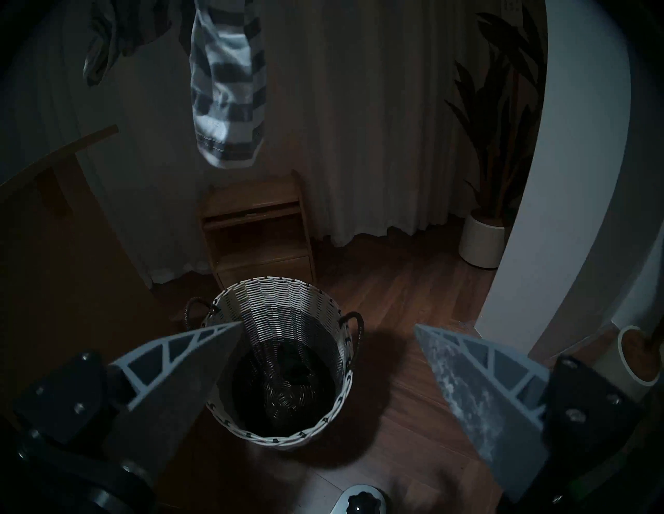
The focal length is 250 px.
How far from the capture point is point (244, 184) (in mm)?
1127

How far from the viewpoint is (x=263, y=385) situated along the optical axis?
0.695 metres

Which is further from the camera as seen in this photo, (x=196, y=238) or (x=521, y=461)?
(x=196, y=238)

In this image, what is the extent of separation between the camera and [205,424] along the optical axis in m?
0.669

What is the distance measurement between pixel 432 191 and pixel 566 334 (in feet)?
2.921

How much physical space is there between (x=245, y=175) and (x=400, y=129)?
0.715 meters

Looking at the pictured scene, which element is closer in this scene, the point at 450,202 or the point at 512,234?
the point at 512,234

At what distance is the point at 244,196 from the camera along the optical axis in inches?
40.06

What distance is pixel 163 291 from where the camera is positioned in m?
1.161

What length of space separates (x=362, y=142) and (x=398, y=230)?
0.530 metres

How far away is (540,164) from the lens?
18.55 inches

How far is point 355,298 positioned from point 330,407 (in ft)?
1.591

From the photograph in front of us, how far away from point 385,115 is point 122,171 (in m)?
1.123

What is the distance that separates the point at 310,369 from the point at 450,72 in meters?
1.253

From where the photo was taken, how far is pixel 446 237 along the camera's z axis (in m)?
1.292

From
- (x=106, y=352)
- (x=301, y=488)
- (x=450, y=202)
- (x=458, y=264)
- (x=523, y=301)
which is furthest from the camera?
(x=450, y=202)

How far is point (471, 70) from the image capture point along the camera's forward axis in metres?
0.956

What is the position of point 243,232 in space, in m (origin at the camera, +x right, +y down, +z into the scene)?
(-0.403, -0.109, 1.193)

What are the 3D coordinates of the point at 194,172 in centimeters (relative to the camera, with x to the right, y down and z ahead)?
(-56.2, -34.7, 101.4)

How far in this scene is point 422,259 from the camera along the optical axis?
1.175m

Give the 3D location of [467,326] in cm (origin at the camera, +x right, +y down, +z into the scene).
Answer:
(49.8, 25.7, 86.1)

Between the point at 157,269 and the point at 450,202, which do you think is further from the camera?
the point at 450,202

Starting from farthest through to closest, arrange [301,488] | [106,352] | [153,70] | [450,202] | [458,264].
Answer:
1. [450,202]
2. [458,264]
3. [153,70]
4. [301,488]
5. [106,352]
